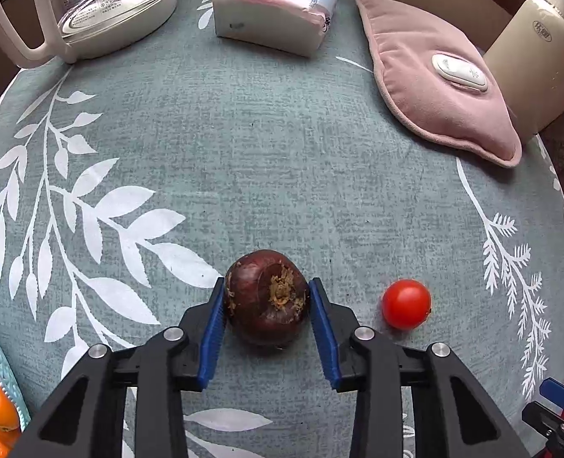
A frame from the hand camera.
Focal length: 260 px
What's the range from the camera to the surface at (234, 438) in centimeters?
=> roughly 10.3 centimeters
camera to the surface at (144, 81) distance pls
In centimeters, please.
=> roughly 15.2 centimeters
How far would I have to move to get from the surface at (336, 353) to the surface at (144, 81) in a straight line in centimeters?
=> roughly 20.7 centimeters
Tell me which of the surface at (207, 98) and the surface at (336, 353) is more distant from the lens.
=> the surface at (207, 98)
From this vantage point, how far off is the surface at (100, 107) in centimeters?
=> roughly 14.1 centimeters
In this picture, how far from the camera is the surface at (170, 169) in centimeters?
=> roughly 13.6 centimeters
